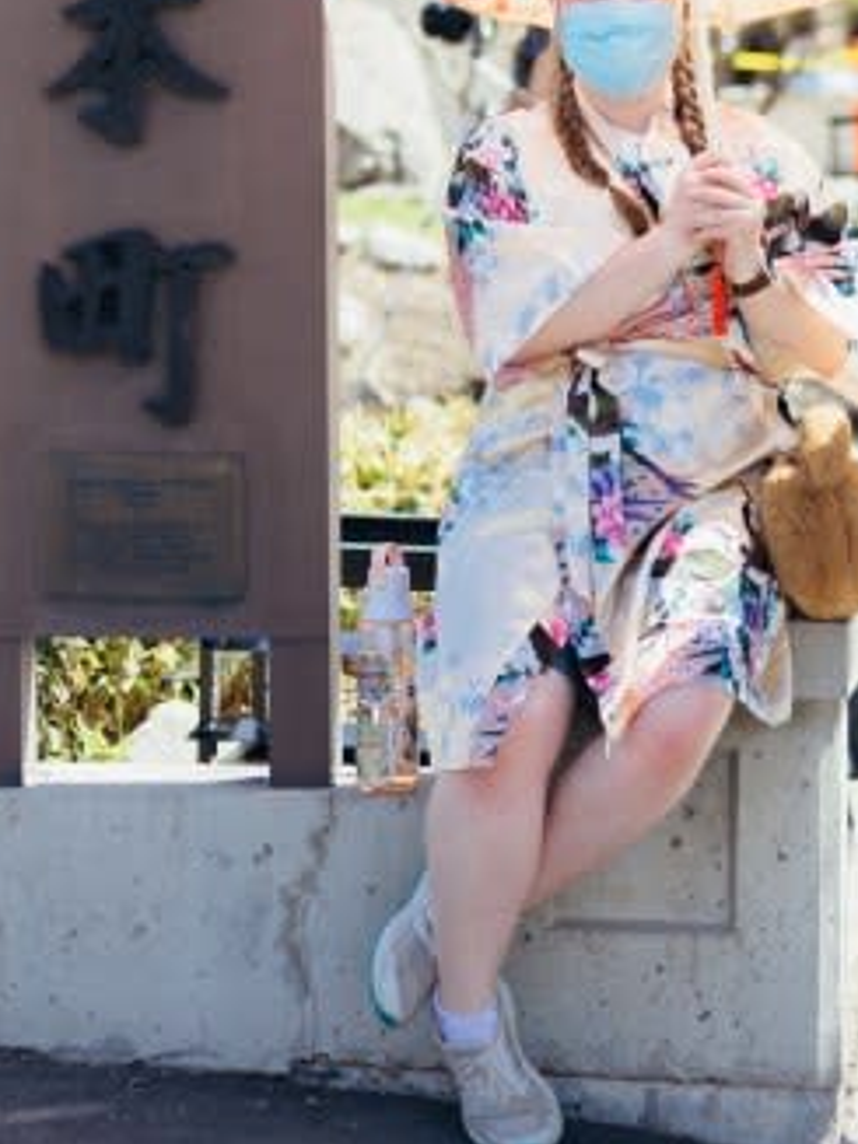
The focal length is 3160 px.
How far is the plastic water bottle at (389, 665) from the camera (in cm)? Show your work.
Edge pixels: (381, 545), (386, 787)
Actual span: about 36.2 cm
Apparent span = sqrt((386 - 381)^2 + (787 - 545)^2) = 242 px
Depth = focal length * actual span / apparent span = 3160 * 36.2 / 242 = 472.7 cm
